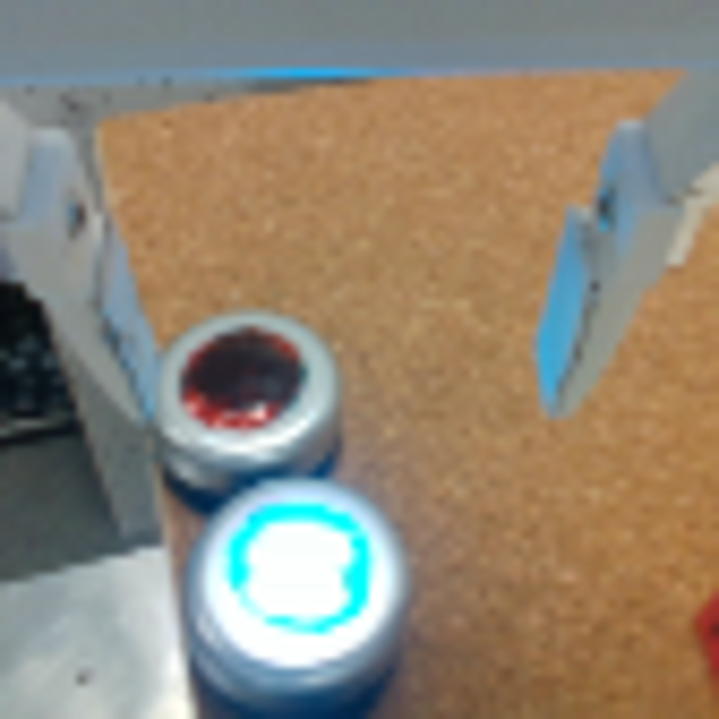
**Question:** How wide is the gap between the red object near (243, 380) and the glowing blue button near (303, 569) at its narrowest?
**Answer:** 1.3 in.

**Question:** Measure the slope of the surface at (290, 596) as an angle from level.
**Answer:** 4°.

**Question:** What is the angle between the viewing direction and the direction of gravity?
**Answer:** 38°.

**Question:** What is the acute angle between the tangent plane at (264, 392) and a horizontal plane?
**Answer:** 8°.

